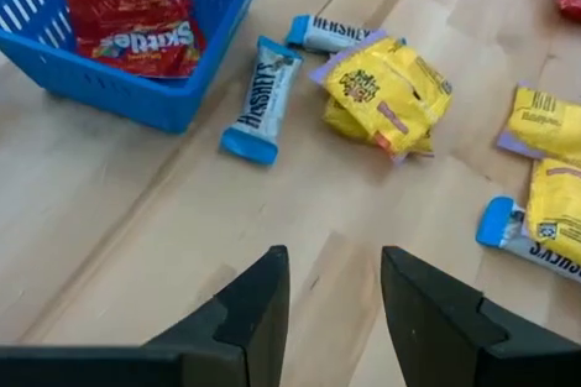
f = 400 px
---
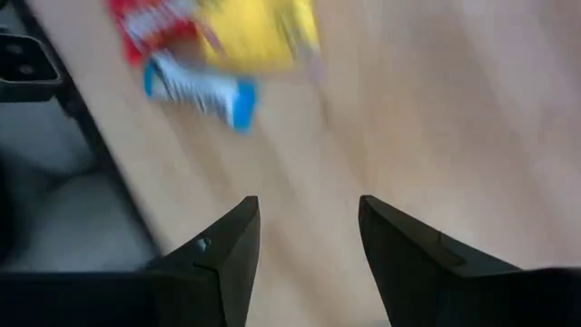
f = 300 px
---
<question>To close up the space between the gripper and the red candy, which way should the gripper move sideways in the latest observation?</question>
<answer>Left</answer>
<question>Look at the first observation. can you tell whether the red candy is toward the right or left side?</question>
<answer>Left</answer>
